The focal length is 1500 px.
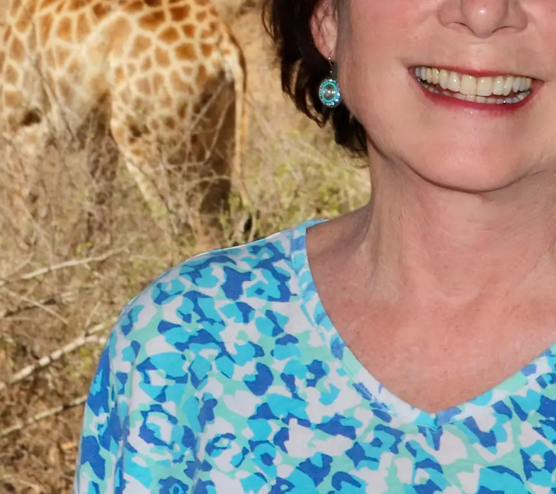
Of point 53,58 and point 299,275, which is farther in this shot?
point 53,58

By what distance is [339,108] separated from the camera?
67.9 inches

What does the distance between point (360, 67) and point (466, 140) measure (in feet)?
0.45

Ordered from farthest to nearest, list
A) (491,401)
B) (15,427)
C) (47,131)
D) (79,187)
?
(47,131), (79,187), (15,427), (491,401)

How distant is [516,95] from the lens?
138 centimetres

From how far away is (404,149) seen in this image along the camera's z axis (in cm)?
142

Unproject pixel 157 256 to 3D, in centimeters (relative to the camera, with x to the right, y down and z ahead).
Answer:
(-35, 3, 445)

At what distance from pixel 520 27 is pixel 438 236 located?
23cm

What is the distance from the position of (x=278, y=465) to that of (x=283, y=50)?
56 centimetres

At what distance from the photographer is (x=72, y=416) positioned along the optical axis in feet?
13.8

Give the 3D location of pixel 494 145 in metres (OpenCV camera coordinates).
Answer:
(0.20, -0.09, 1.37)

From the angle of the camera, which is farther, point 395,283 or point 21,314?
point 21,314

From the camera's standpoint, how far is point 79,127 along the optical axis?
6743 mm

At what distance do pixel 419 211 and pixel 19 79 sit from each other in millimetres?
5558

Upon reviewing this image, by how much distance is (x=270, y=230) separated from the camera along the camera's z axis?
5.42 m

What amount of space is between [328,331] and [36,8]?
580 cm

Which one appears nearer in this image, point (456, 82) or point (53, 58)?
point (456, 82)

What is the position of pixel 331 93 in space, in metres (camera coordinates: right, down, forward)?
(0.06, -0.17, 1.63)

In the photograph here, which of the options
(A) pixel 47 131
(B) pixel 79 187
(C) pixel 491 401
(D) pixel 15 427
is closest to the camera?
(C) pixel 491 401

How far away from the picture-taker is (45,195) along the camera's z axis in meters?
4.95

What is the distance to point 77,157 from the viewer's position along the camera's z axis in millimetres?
5250

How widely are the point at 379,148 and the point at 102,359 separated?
0.34 meters

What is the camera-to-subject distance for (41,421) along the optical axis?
4.10m
